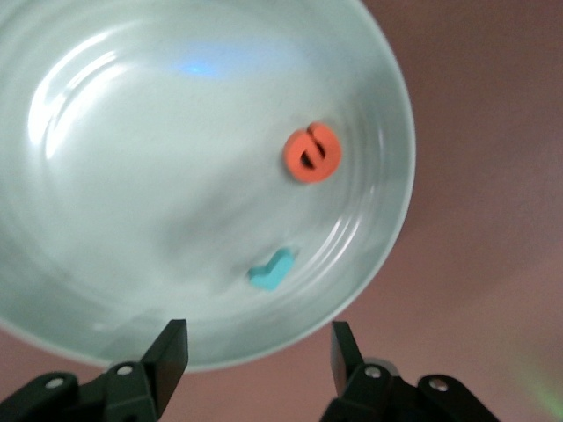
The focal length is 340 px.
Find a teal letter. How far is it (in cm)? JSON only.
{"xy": [271, 270], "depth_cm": 18.4}
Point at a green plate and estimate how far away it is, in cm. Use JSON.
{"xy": [105, 219], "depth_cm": 15.8}
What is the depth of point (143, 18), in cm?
12.3
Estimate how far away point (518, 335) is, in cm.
27.0
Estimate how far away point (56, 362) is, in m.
0.20
